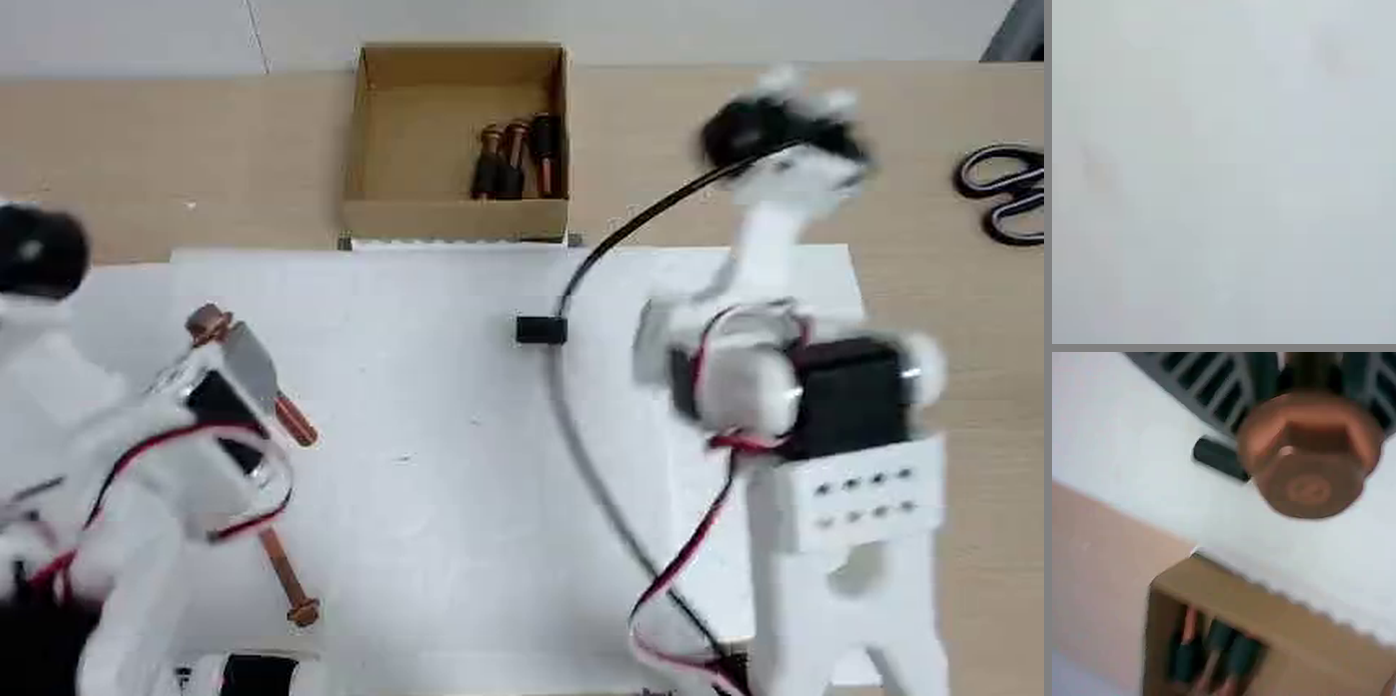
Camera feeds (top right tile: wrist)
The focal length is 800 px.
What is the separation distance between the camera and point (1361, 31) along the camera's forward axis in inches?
11.32

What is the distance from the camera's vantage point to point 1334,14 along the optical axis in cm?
28.8

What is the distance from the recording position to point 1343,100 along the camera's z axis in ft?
0.947

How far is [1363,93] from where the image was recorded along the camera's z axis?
0.945 feet

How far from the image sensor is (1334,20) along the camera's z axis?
28.8cm
